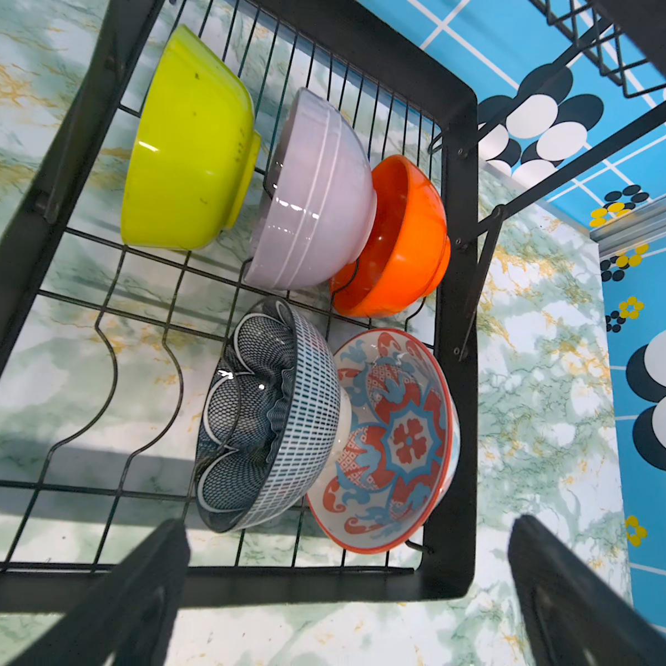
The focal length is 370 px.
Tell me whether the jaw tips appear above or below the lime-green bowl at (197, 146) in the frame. The jaw tips appear below the lime-green bowl at (197, 146) in the frame.
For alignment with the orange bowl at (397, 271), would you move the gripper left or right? I'd say right.
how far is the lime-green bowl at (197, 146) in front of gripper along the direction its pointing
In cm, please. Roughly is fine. 13 centimeters from the fingertips.
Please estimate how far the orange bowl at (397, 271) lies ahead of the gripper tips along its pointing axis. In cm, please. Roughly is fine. Around 16 centimeters forward.
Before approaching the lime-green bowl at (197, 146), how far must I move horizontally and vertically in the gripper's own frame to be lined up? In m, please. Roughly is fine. It's 0.07 meters left and 0.08 meters up in the gripper's frame.
